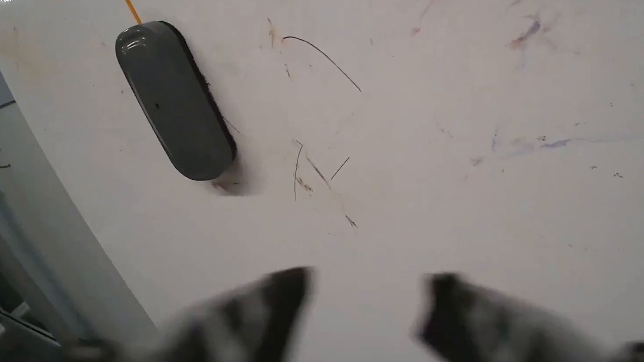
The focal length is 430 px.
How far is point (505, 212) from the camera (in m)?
0.27
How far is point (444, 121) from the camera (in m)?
0.25
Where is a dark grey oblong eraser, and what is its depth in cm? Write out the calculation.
Pixel: (167, 80)
Edge pixels: (138, 24), (215, 178)
Span in pixels = √((215 − 138)² + (178 − 24)²) = 172 px
True span ≈ 12.3 cm
Depth = focal length × true span / span in pixels = 430 × 12.3 / 172 = 30.8 cm
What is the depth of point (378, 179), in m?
0.30
